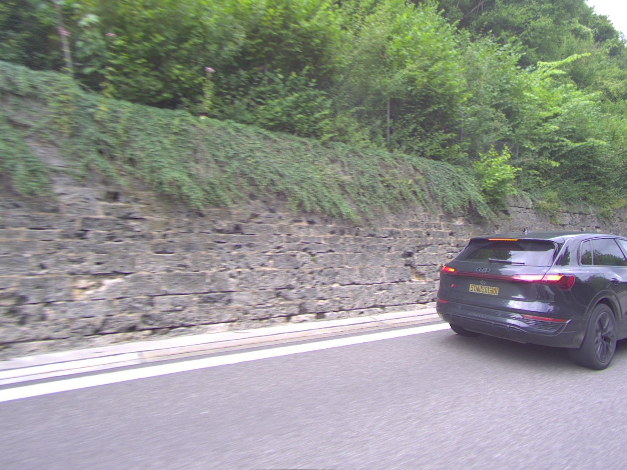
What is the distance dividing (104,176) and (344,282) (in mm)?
4230

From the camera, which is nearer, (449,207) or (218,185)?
(218,185)

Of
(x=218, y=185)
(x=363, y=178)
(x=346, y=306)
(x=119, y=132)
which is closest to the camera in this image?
(x=119, y=132)

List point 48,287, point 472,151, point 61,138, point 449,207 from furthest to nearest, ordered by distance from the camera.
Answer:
point 472,151 → point 449,207 → point 61,138 → point 48,287

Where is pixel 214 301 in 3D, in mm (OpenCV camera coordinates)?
(-1465, 943, 5651)

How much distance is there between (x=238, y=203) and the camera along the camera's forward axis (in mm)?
6210

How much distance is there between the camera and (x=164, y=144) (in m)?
5.74

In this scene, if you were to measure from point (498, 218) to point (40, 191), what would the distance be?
9942 mm

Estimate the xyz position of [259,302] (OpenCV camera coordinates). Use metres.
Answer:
(-0.86, 1.03, 6.03)

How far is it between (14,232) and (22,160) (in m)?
0.88

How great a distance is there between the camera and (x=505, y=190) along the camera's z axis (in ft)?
32.4

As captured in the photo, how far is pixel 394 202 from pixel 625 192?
42.1ft

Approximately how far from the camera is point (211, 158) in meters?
6.12

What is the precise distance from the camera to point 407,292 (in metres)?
4.52

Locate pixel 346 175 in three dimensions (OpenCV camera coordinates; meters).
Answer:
(0.64, -1.12, 7.63)

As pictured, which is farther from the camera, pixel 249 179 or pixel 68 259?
pixel 249 179

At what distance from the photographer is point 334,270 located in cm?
697

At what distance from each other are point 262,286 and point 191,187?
1.85m

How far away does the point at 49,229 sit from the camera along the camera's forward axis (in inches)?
187

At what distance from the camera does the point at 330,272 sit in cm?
689

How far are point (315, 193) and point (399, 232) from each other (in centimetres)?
216

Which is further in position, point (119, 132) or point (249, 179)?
point (249, 179)

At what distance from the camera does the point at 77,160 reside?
5039mm
